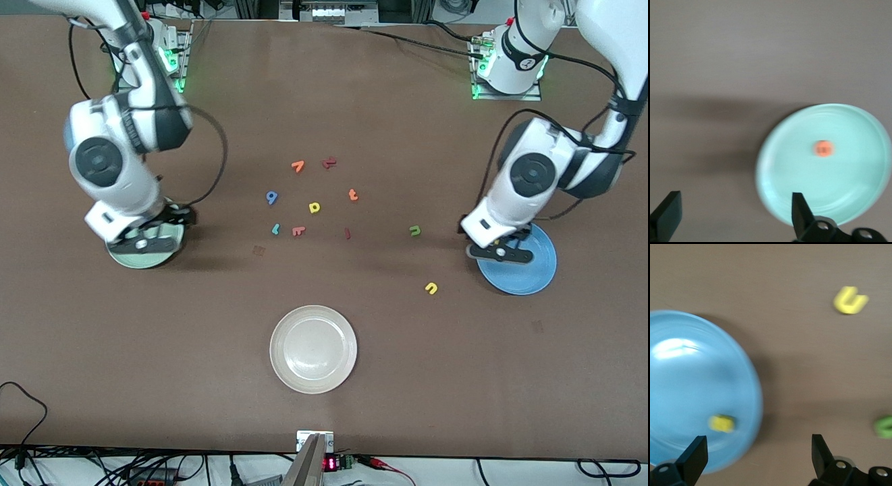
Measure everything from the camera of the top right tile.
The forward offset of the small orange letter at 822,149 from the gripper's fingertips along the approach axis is 0.139 m.
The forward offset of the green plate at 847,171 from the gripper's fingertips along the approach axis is 0.151 m.
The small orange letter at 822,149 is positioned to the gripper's right.
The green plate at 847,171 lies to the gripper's right.
